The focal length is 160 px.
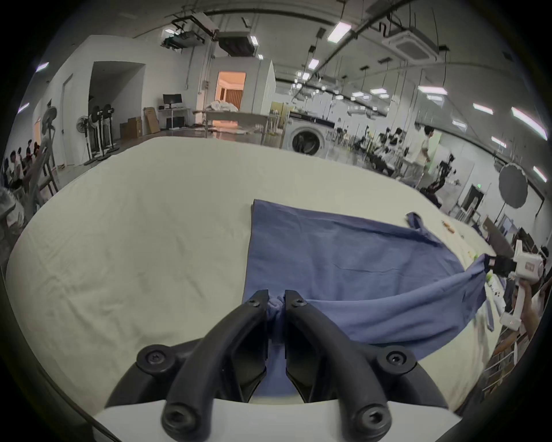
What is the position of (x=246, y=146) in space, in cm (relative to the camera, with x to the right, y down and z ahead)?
(-16.1, -40.1, 80.3)

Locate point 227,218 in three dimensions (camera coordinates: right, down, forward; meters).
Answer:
(-0.096, -0.005, 0.309)

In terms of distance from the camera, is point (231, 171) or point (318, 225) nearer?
point (318, 225)

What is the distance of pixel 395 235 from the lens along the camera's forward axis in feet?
1.145

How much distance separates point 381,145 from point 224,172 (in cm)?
610.3

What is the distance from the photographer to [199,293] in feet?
0.593

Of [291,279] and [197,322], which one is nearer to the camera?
[197,322]

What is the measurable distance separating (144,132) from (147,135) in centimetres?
26.7

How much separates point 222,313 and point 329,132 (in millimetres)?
2121

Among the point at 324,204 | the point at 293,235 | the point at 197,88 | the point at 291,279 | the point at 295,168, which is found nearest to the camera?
the point at 291,279

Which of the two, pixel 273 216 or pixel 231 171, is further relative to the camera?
pixel 231 171

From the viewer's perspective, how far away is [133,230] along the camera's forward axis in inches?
8.86

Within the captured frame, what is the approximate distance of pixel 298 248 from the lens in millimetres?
273

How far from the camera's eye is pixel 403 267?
0.272 meters

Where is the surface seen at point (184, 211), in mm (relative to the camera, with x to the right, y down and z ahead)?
(-187, -20, 298)

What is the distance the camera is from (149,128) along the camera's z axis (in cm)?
342.3

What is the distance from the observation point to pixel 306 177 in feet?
1.881

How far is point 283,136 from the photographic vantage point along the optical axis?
6.054 ft

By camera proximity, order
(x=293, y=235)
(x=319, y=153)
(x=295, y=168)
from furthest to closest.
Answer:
(x=319, y=153), (x=295, y=168), (x=293, y=235)

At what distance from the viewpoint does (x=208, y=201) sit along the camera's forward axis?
0.342 m

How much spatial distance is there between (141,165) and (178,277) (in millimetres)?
528

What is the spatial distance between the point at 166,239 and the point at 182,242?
0.033 m

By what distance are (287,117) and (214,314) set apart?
6.647 feet
